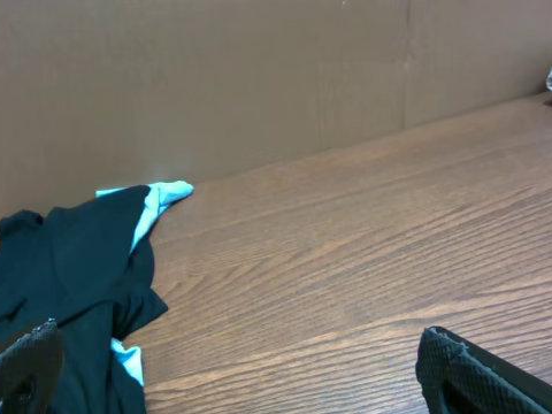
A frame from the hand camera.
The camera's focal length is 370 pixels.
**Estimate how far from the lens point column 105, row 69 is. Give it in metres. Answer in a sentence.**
The range from the camera to point column 105, row 69 is 0.499 m.

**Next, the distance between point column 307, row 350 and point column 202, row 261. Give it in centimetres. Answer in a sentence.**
The distance separating point column 307, row 350 and point column 202, row 261 is roughly 17.5 cm.

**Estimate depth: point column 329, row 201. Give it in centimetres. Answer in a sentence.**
The distance between the lens and point column 329, row 201 is 49.6 cm.

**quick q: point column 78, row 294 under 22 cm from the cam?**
No.

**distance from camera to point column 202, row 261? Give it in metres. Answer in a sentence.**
Seen from the camera, point column 202, row 261 lies at a depth of 0.426 m.

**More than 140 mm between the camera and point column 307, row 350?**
Yes.

